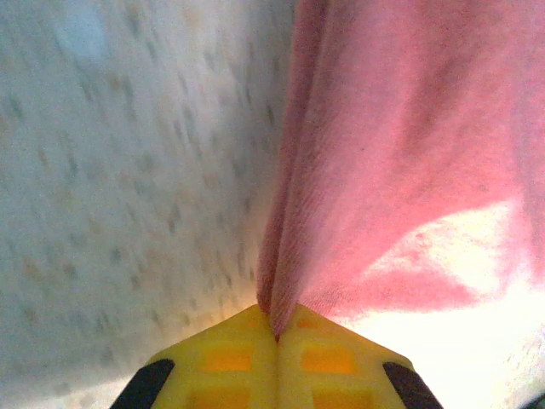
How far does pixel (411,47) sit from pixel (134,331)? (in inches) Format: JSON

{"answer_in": 3.7}

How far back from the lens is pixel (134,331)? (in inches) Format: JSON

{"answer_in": 3.1}

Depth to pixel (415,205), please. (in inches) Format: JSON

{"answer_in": 4.1}

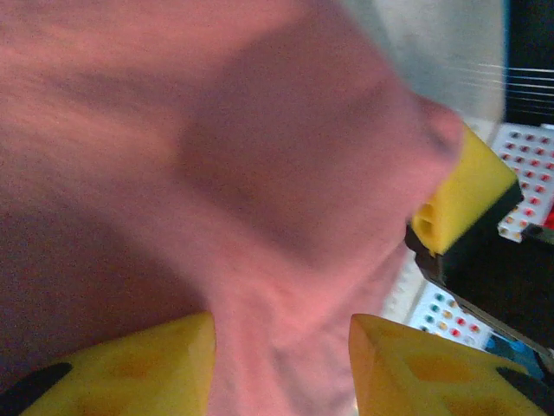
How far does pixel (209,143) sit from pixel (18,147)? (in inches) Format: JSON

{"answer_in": 1.8}

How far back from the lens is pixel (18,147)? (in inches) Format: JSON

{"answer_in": 2.6}

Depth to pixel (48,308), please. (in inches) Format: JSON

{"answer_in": 3.0}

